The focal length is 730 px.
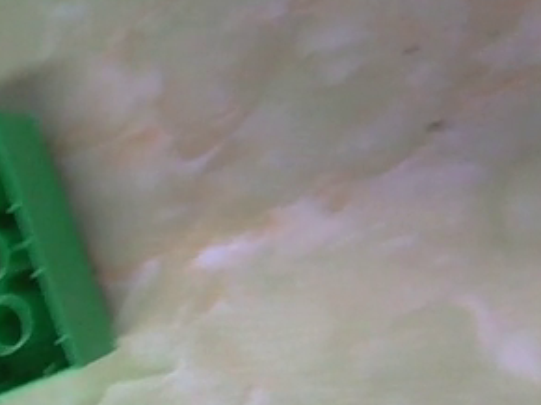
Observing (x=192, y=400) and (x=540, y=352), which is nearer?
(x=540, y=352)

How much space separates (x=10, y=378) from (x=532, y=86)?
0.462 feet

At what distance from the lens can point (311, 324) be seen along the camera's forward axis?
0.177 metres

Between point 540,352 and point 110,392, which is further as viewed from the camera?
point 110,392

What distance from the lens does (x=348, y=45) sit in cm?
17.3

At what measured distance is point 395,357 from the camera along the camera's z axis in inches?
6.79

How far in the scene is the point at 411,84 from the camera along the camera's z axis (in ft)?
0.555

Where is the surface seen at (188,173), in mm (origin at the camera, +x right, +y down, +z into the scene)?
(-20, -7, 184)

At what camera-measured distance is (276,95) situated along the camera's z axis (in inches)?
7.00

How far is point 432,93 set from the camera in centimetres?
16.8

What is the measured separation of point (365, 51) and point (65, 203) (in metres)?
0.085

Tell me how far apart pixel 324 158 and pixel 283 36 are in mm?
32

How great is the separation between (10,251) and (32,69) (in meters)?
0.051

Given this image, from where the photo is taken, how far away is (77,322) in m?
0.173

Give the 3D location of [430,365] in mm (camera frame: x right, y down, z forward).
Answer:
(38, 38, 170)

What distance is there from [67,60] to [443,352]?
120mm

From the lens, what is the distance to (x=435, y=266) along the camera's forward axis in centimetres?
16.9

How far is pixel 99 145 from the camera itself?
19.0 centimetres

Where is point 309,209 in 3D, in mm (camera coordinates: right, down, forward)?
(10, 1, 176)

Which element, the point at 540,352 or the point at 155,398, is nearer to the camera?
the point at 540,352

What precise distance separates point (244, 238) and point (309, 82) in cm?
4.2
